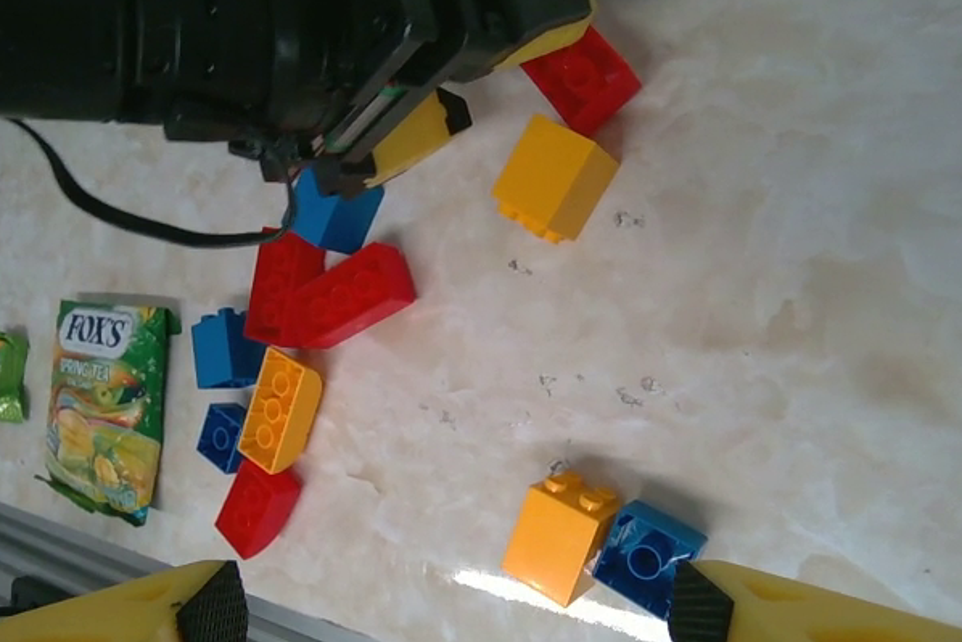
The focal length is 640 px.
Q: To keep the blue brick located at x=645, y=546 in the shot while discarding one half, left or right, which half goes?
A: Left.
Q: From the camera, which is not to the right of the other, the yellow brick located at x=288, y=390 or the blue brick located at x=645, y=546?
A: The yellow brick.
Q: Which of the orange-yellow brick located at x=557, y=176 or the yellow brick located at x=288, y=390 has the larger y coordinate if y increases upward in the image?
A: The orange-yellow brick.
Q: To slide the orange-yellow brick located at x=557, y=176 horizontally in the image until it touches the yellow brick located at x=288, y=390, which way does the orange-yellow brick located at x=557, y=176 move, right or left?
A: Left.
